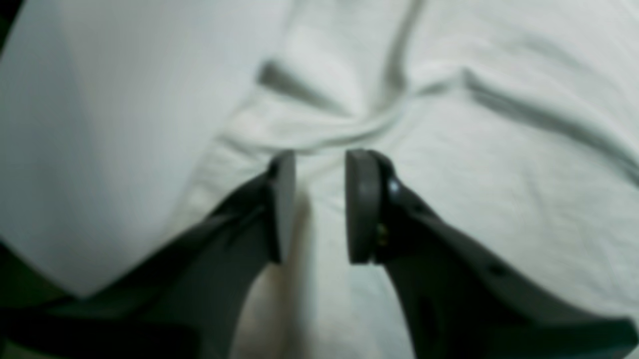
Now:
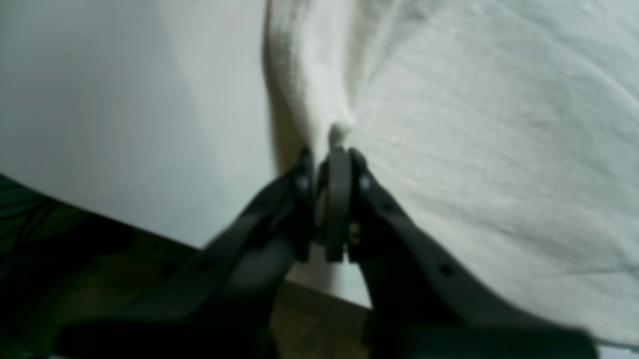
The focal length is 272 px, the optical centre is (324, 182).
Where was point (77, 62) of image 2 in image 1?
[51, 185]
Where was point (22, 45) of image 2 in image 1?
[18, 165]
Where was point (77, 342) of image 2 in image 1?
on the gripper
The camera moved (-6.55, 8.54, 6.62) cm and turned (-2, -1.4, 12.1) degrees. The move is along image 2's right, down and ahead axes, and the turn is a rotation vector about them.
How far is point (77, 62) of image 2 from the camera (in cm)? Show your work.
Same point in image 1: (51, 185)
Lens distortion: small
With the camera's turn undone = (51, 185) rotated by (2, 1.4, -12.1) degrees = (70, 231)
Shift in y = 231 − 62 = 169 px
Pixels from centre = 231 − 182 = 49 px
Depth = (focal length × move down − pixels from centre × move ahead) / shift = (272 × 8.54 − 49 × 6.62) / 169 = (2322.88 − 324.38) / 169 = 1998.5 / 169 = 11.8 cm
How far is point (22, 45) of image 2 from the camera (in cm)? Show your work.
Same point in image 1: (18, 165)
Lens distortion: too large to triangulate
Depth ≈ 11.5 cm
